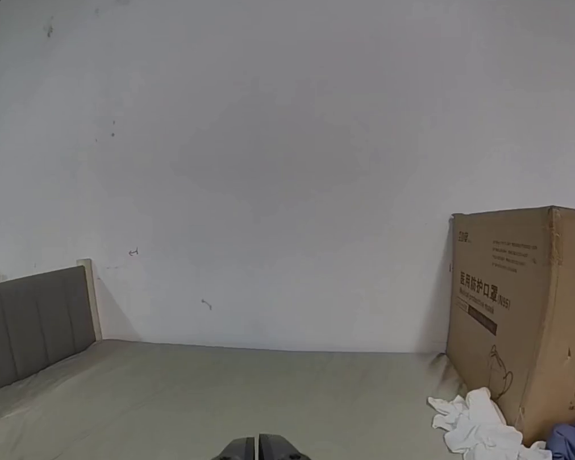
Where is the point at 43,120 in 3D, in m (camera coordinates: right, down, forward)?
(-1.292, -0.676, 1.393)

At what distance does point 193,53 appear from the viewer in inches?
48.58

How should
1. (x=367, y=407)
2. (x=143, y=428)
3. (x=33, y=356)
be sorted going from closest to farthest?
1. (x=143, y=428)
2. (x=367, y=407)
3. (x=33, y=356)

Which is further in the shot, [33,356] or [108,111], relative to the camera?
[108,111]

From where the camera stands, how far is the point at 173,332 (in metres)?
1.25

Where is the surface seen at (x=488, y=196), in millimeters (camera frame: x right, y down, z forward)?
(722, -152, 1039)

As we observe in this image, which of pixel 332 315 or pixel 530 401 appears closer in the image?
pixel 530 401

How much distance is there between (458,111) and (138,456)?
141.0 cm

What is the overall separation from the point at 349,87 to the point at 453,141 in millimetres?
415

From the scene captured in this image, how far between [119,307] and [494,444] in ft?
4.77

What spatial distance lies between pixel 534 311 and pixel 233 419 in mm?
703

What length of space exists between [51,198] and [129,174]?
0.53 m

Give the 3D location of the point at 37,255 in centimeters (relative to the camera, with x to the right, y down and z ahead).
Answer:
(-133.5, 7.1, 139.6)

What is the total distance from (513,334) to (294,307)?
0.76 metres

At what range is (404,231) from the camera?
1096 mm

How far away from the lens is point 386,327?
3.616ft

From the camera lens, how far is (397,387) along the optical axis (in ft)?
2.64

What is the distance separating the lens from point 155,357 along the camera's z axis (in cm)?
105.8

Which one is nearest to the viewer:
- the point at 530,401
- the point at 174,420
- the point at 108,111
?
the point at 530,401

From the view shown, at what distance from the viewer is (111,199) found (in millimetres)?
1301

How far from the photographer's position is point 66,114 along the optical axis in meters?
1.36

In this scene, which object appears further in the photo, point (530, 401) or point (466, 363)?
point (466, 363)

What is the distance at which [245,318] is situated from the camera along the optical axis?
119.3 centimetres
